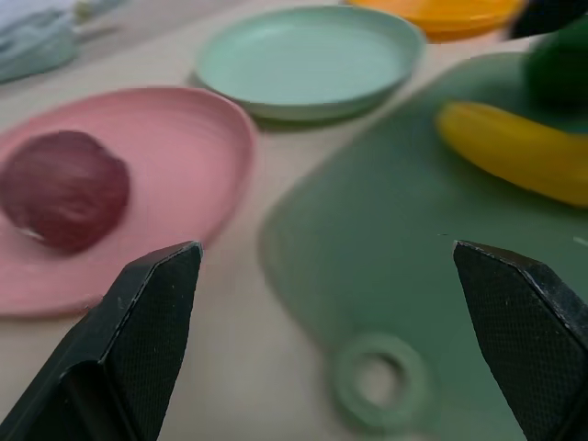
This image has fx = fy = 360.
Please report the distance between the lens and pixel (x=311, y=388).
It's roughly 14.2 cm from the lens.
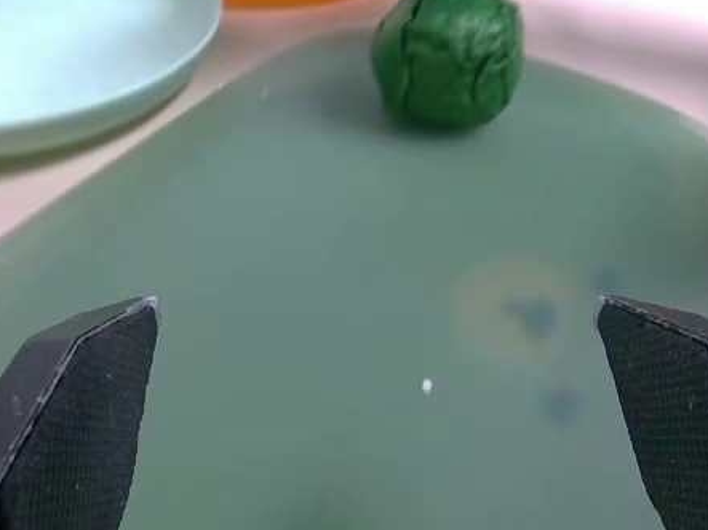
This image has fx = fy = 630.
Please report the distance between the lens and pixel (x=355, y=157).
It's roughly 24.2 cm from the lens.
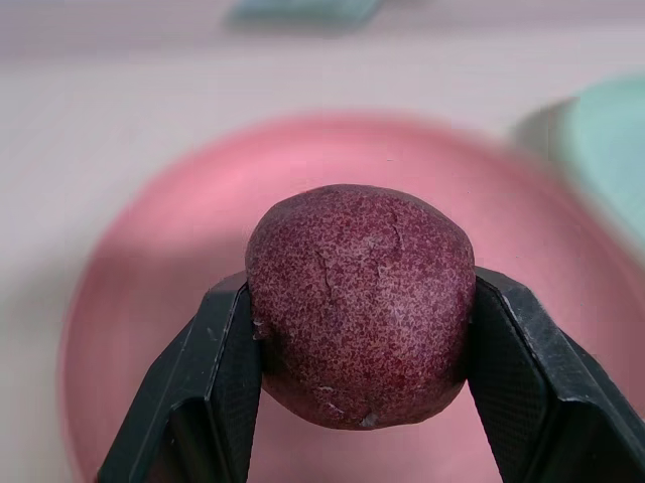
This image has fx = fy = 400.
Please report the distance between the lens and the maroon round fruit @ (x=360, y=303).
It's roughly 7.6 cm from the lens.
